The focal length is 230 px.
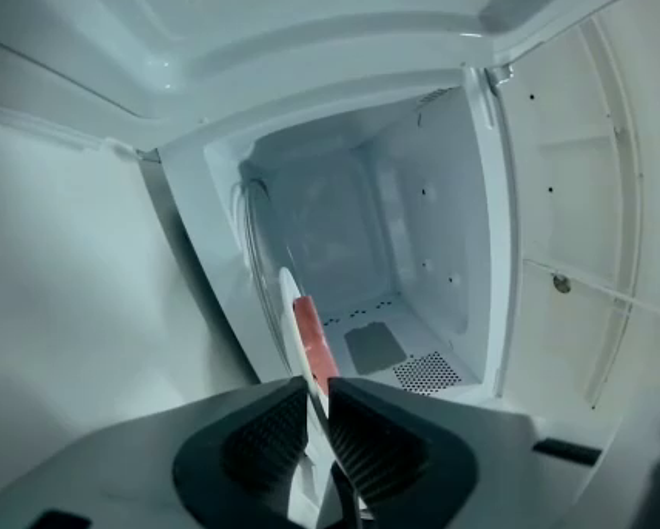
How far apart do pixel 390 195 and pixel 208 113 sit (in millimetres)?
300

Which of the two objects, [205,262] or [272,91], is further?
[205,262]

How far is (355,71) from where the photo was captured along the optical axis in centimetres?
9.6

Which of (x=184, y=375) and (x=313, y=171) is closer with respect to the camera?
(x=184, y=375)

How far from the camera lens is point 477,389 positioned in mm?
211

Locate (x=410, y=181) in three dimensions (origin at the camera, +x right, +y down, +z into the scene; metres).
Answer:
(0.105, -0.107, 0.283)

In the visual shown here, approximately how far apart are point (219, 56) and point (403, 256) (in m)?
0.363

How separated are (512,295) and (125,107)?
11.07 inches

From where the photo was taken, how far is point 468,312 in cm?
22.2

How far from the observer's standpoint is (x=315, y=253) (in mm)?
395

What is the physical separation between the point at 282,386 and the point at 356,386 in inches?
1.28

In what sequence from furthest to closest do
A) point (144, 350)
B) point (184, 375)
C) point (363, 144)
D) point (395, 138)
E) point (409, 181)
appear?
point (363, 144)
point (409, 181)
point (395, 138)
point (184, 375)
point (144, 350)

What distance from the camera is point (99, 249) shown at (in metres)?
0.076

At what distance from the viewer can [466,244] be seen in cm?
19.2

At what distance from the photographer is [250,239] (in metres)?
0.147

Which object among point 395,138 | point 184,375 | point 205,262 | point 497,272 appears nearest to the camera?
point 184,375

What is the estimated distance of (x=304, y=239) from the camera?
15.17 inches

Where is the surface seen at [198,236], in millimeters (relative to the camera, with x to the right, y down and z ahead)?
(-80, -17, 127)

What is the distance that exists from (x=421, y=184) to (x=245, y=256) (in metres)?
0.224

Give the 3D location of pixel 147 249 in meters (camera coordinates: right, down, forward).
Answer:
(-0.105, -0.009, 0.111)

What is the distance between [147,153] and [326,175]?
0.947 ft

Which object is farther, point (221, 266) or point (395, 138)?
point (395, 138)

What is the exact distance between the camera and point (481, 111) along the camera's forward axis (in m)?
0.129
